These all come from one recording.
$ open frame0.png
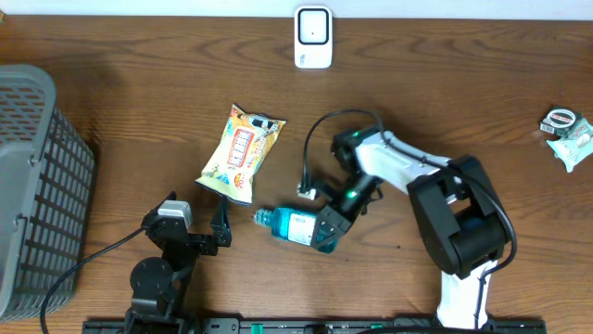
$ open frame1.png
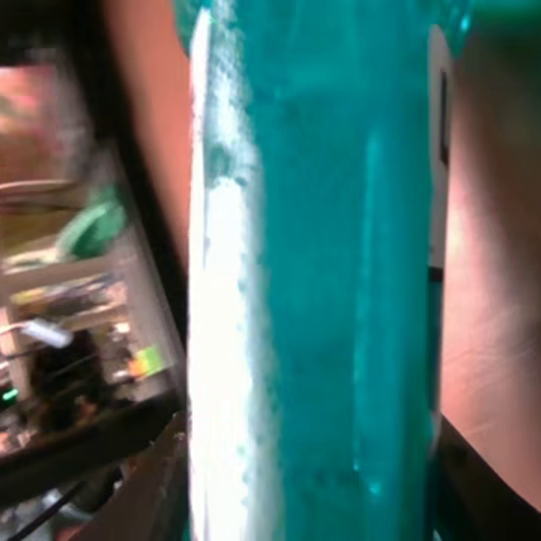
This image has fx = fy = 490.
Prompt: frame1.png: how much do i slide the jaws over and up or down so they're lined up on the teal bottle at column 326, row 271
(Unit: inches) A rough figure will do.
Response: 0 inches to the right and 2 inches up in the gripper's own frame.

